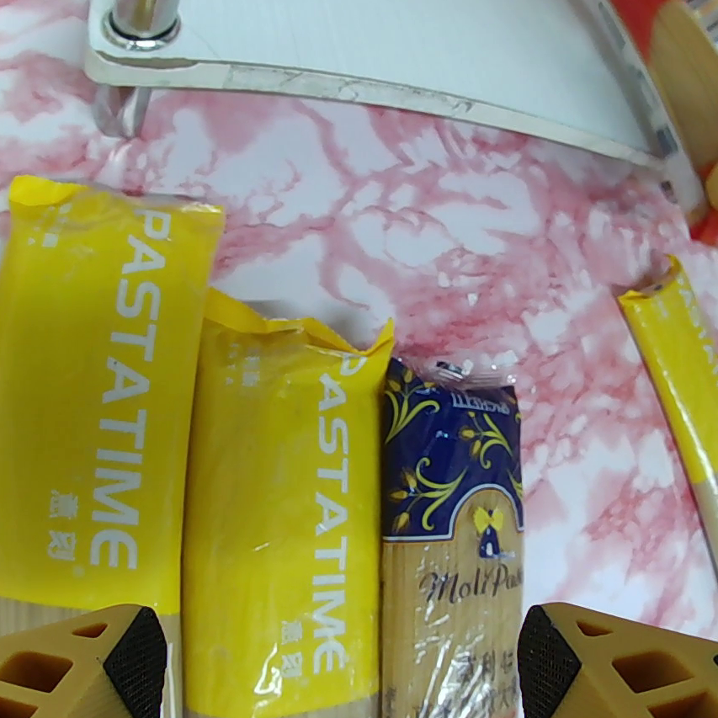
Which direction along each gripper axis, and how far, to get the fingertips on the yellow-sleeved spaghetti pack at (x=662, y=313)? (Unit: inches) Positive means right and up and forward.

(9.4, -1.9, 9.8)

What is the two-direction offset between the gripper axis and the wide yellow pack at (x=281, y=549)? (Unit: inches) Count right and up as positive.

(-0.4, -2.4)

